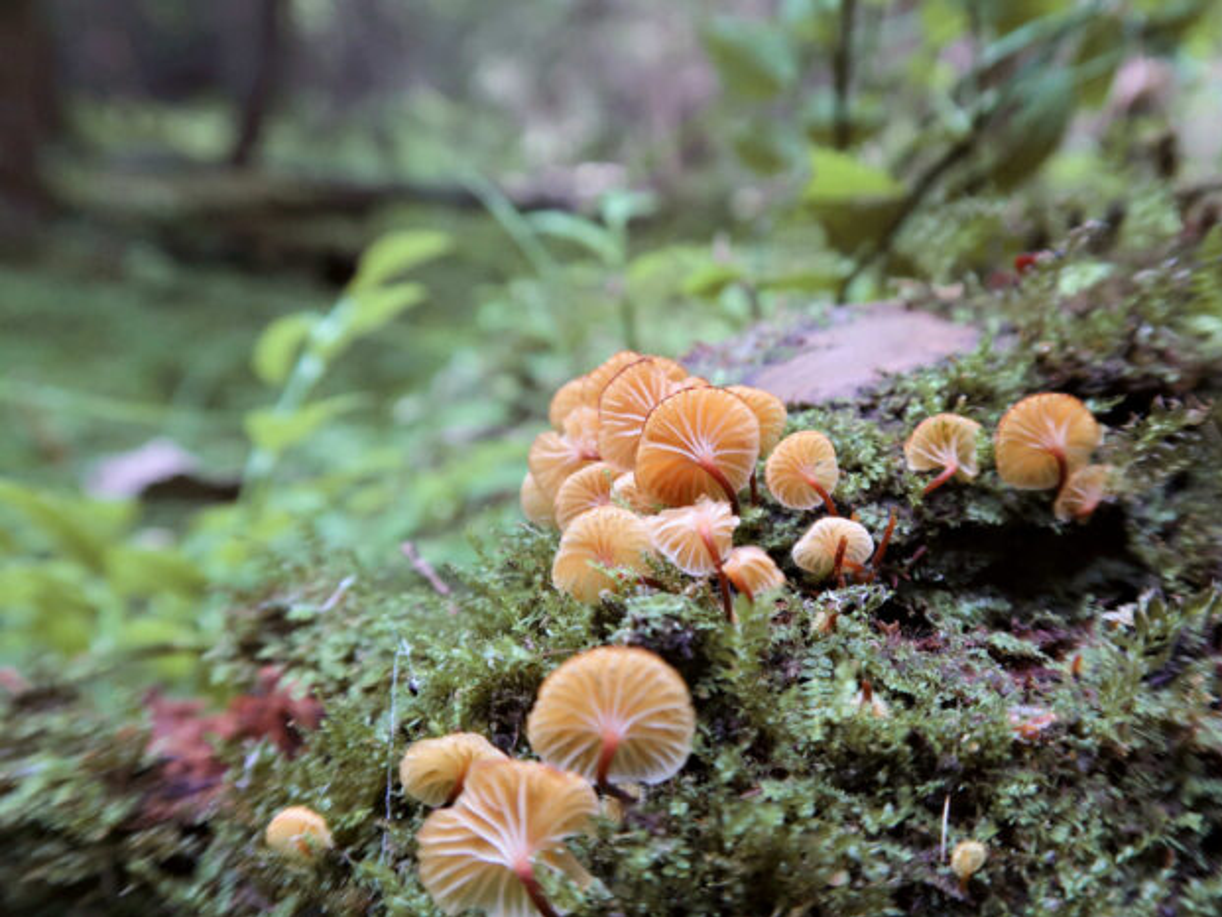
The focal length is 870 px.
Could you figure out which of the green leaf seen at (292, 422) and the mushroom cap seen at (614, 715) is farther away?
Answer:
the green leaf
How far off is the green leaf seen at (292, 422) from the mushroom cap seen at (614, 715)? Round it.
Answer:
12cm
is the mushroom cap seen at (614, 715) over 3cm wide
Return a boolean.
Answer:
false
